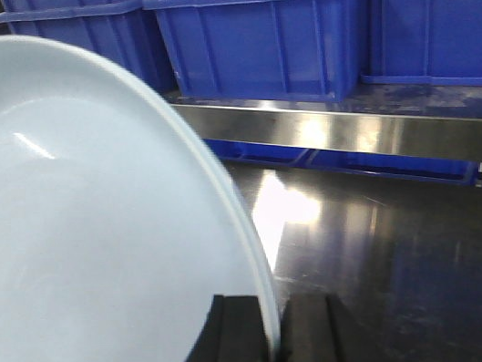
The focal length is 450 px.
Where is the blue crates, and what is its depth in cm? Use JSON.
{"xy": [256, 46], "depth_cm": 69.9}
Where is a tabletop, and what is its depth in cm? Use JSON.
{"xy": [419, 274], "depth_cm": 47.9}
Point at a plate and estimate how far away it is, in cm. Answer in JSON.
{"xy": [101, 255], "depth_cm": 15.9}
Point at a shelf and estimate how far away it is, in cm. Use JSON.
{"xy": [364, 135], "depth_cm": 63.1}
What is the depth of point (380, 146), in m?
0.628
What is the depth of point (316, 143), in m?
0.664
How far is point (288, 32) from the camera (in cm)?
66.7
